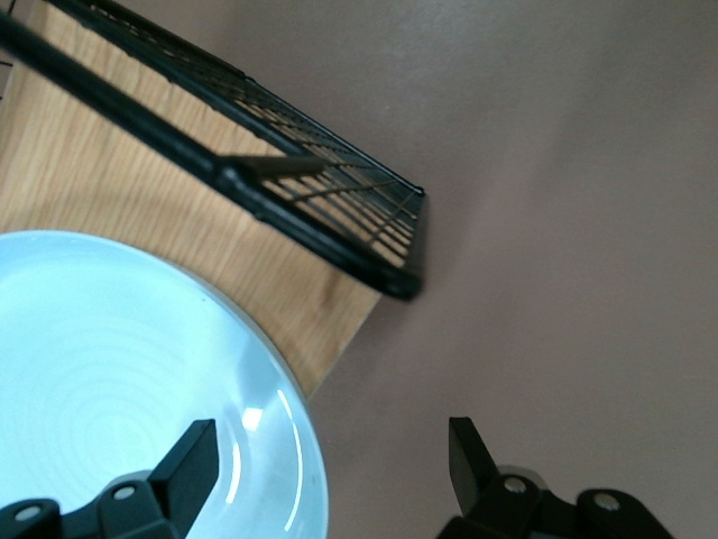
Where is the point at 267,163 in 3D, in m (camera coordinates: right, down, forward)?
(-0.014, -0.016, 0.065)

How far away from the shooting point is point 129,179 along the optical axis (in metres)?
0.15

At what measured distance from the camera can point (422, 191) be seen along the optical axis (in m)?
0.29

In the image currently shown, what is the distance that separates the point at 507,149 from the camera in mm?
279

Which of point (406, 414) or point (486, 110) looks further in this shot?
point (406, 414)

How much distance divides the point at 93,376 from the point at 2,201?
7.4cm

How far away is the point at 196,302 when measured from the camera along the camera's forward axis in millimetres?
151

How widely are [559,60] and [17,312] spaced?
308 mm

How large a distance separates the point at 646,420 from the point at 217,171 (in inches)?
13.84

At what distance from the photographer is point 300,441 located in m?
0.16

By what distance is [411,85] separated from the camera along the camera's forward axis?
0.28 meters

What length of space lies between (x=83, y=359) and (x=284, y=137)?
126 millimetres

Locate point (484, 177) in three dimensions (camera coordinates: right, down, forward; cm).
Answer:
(8.0, -6.1, 28.5)

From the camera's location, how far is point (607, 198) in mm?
276

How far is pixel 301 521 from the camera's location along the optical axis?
165 millimetres

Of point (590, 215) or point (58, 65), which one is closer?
point (58, 65)

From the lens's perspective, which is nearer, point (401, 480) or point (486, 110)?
point (486, 110)

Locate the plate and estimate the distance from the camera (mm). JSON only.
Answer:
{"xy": [113, 359], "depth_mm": 164}
